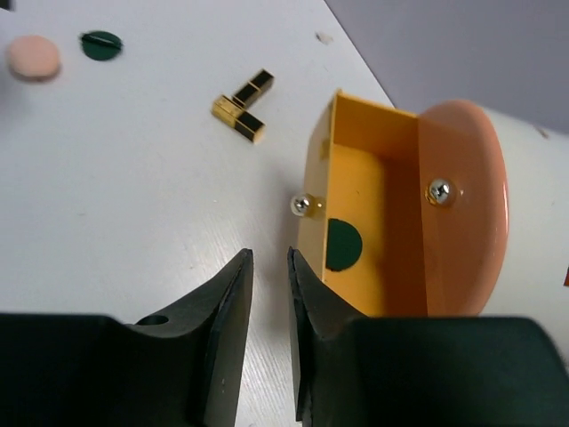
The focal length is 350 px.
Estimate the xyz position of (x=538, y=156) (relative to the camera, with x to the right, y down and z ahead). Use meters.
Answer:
(0.182, -0.045, 0.247)

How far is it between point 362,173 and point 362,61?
1.041 feet

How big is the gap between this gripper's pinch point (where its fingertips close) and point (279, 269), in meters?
0.29

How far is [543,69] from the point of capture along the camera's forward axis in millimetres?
380

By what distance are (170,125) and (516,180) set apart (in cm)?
40.3

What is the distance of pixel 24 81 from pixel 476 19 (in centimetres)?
57.4

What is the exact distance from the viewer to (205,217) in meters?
0.43

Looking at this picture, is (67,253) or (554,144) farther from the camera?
(67,253)

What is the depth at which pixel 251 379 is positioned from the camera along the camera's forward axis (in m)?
0.38

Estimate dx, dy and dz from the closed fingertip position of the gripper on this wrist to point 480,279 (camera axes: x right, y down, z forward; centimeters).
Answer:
(13.3, 2.3, 7.5)

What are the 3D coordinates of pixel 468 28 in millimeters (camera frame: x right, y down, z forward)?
(233, -240, 436)

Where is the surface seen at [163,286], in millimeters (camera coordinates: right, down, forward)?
(-137, 76, 391)

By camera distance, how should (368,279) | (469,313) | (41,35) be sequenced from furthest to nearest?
1. (41,35)
2. (368,279)
3. (469,313)

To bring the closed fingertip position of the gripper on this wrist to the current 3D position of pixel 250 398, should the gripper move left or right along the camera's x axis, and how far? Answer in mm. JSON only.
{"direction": "left", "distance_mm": 31}

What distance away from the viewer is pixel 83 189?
0.41 m

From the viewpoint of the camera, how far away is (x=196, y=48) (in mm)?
529

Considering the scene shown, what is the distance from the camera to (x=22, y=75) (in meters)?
0.44

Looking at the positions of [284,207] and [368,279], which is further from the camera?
[284,207]

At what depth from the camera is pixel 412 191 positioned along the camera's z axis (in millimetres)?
394

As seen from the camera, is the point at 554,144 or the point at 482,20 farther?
the point at 482,20

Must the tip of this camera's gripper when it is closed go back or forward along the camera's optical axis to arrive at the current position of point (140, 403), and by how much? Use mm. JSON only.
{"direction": "back", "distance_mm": 100}

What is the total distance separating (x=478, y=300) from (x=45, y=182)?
0.45 meters

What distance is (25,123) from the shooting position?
42.1cm

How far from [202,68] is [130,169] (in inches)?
7.73

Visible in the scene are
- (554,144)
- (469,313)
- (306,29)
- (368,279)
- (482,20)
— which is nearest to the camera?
(469,313)

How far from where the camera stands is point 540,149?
25.3cm

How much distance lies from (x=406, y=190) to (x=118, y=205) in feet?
1.10
